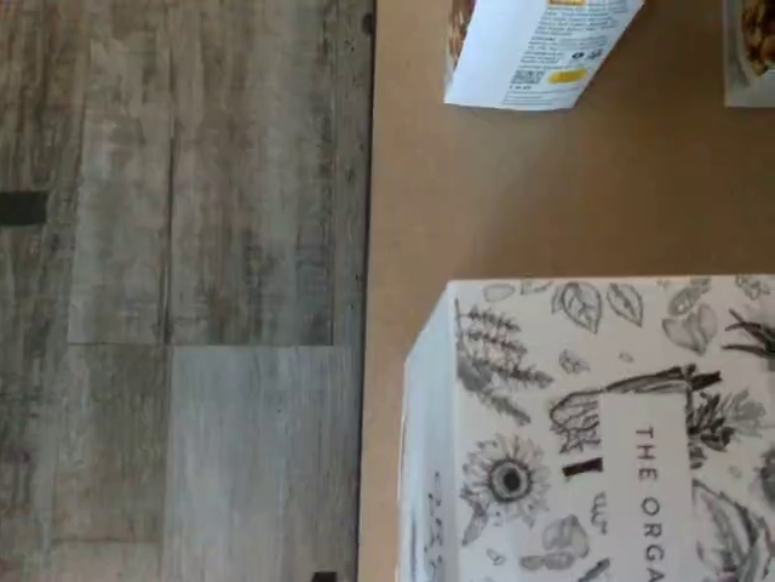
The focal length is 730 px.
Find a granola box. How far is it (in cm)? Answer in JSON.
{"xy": [528, 55], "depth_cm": 27.6}
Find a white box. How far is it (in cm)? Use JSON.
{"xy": [587, 431], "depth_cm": 12.5}
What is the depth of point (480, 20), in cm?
25.5
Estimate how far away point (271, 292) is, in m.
0.385
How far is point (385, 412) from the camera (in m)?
0.306
